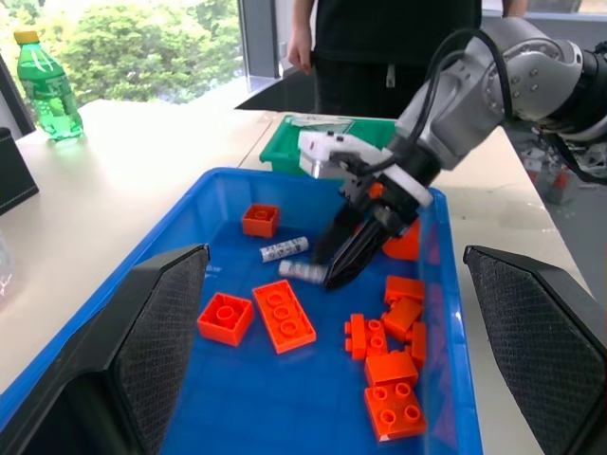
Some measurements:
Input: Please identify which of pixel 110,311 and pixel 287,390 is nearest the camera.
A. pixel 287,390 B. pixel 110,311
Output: B
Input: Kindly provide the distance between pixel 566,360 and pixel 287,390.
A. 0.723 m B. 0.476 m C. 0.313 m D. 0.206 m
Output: D
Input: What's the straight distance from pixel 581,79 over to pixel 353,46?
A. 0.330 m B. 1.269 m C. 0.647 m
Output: C
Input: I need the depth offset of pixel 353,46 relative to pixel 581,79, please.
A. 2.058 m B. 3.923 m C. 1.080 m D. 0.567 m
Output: D
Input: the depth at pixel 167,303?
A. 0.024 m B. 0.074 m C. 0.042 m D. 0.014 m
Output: B
